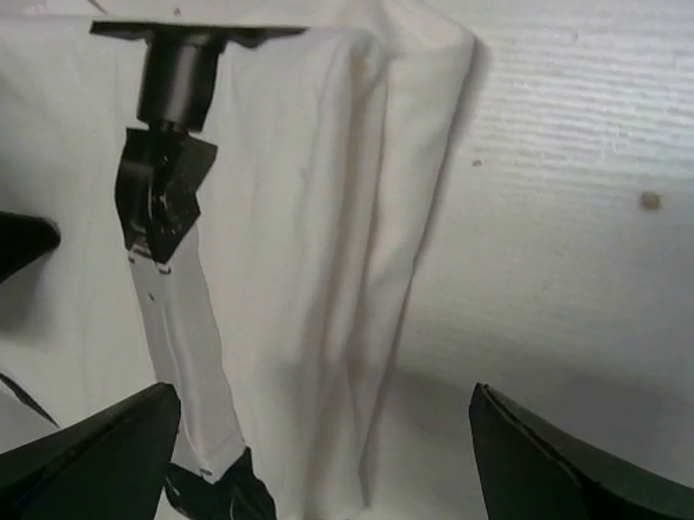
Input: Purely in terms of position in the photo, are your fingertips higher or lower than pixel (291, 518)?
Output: higher
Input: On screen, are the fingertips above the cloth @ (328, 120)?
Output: no
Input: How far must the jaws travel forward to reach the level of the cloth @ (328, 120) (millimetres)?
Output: 80
